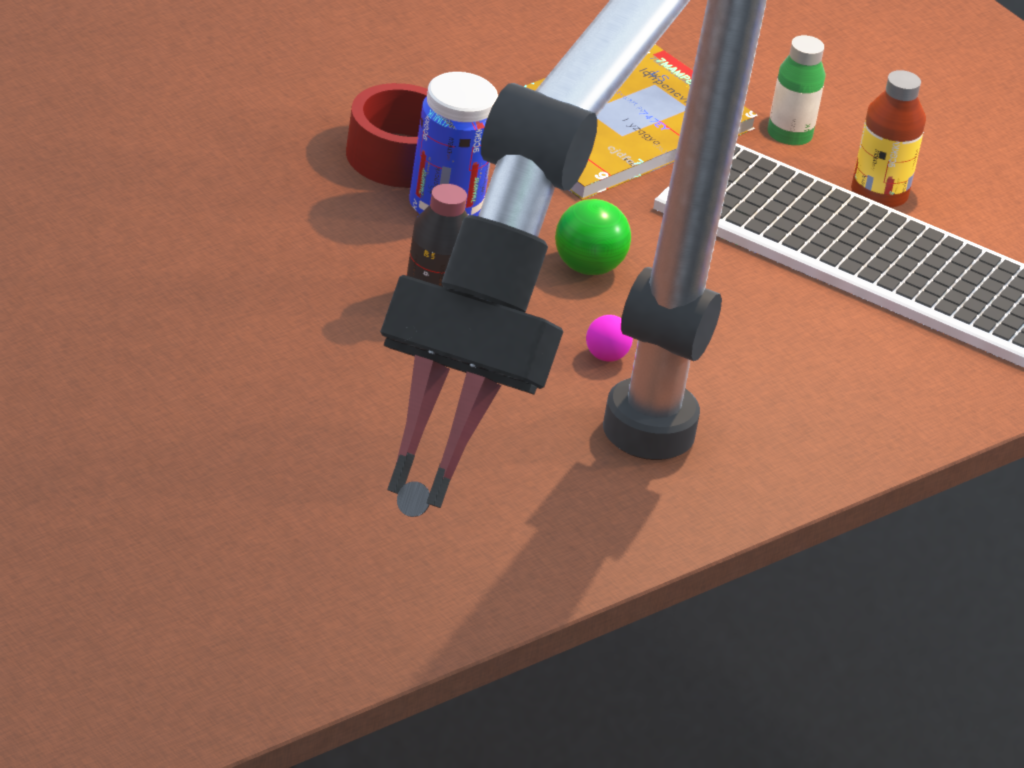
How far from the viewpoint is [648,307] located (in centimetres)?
366.2

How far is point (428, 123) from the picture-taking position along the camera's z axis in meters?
3.914

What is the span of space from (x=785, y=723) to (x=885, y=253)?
0.780 metres

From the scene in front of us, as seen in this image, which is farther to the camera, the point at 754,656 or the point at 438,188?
the point at 754,656

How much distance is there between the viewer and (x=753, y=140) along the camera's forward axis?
4.144m

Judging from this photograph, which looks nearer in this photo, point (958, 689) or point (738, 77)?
point (738, 77)

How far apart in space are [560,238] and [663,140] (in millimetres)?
232

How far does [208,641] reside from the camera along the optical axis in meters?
3.473

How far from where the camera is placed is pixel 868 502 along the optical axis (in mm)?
3733

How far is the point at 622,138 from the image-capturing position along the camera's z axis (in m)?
4.089

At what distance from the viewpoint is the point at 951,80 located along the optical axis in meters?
4.274

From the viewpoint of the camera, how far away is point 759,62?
4254mm

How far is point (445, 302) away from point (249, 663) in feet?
1.356

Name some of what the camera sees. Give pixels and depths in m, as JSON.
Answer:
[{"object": "keyboard", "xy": [874, 253], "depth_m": 3.995}]

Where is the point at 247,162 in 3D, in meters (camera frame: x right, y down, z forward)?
(-0.237, -0.198, 4.005)

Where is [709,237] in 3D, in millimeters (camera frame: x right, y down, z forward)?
(160, -119, 3626)

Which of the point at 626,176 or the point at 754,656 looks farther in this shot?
the point at 754,656

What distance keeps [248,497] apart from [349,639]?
0.186 metres
